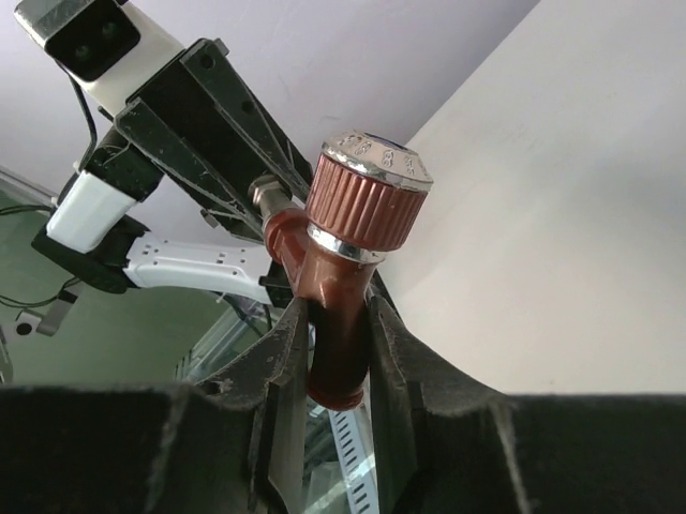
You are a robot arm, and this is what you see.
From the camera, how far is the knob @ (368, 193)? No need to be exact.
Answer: 0.12 metres
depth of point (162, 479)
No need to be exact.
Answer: 0.03 metres
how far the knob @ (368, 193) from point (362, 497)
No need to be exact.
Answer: 0.42 metres
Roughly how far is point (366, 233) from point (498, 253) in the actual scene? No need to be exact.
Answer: 0.38 metres
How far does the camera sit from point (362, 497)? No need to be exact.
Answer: 0.44 metres
